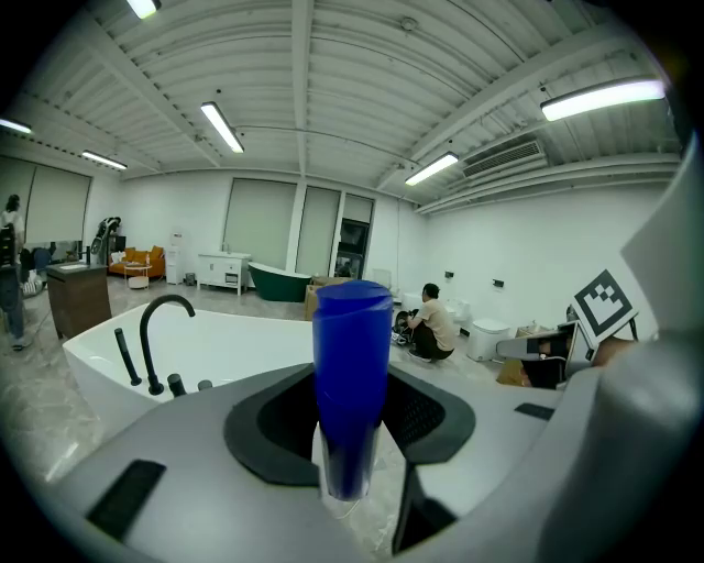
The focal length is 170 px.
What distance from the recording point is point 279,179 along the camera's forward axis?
319.6 cm

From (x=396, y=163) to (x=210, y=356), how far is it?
3653mm

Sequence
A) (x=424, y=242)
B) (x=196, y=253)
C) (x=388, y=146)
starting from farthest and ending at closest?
(x=424, y=242) > (x=196, y=253) > (x=388, y=146)

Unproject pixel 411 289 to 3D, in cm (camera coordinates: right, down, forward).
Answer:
(170.5, 13.4, 422.9)

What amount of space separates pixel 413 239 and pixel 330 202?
2233 millimetres

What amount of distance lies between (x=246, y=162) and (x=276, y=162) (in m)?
0.663

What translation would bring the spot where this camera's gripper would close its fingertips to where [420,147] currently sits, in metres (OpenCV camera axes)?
(1.017, -1.973, 1.719)

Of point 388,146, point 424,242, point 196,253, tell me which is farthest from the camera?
point 424,242

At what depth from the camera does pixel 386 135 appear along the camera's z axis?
1.888 m

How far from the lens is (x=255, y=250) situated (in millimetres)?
3412

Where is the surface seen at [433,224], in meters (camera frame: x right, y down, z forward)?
(2.152, -1.494, 3.737)

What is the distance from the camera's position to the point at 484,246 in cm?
241.6

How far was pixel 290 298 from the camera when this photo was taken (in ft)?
10.275

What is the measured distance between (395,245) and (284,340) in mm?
3612

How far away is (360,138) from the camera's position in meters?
2.030

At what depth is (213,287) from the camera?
3114 millimetres

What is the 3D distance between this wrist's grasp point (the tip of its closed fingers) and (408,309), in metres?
3.578

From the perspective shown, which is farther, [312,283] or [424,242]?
[424,242]

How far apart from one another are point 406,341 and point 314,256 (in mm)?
2681

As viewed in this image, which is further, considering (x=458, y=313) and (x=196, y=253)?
(x=196, y=253)

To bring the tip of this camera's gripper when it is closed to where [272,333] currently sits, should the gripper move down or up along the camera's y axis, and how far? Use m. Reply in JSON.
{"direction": "down", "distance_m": 0.254}

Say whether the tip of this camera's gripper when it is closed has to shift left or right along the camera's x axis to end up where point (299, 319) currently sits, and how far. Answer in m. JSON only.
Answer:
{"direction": "left", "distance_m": 0.727}

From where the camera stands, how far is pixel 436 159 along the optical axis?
182.4 cm

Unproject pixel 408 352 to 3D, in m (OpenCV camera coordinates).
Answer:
(0.733, 0.814, 1.847)

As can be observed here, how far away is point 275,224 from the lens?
3.421 metres

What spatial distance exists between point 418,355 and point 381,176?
11.301ft

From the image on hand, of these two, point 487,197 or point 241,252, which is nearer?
point 487,197
